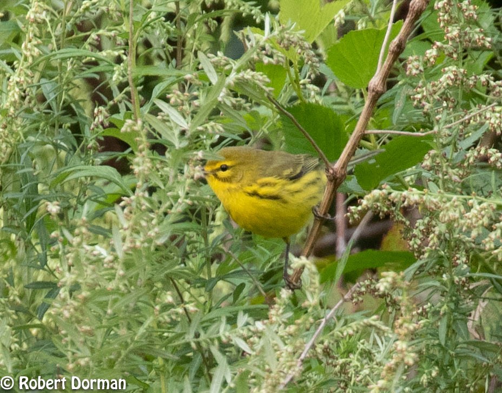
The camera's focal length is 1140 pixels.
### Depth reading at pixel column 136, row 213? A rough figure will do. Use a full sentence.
From the viewpoint of this photo, pixel column 136, row 213 is 564 millimeters away.

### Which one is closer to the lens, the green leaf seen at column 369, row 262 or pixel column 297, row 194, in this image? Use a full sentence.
Between the green leaf seen at column 369, row 262 and pixel column 297, row 194, the one closer to the camera is the green leaf seen at column 369, row 262.

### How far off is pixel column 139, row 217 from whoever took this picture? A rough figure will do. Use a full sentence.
Relative to the camera, pixel column 139, row 217 sits at a depth of 564 millimeters.

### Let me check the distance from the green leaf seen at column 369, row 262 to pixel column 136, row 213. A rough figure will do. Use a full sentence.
distance from the green leaf seen at column 369, row 262 to pixel column 136, row 213 is roughly 207 millimeters

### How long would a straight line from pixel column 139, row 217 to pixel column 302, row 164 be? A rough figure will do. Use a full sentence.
The 3D distance between pixel column 139, row 217 and pixel column 302, row 164 comes to 440 millimeters.

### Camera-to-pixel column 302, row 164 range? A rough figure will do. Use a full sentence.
The range from the camera to pixel column 302, row 164 is 991 millimeters.

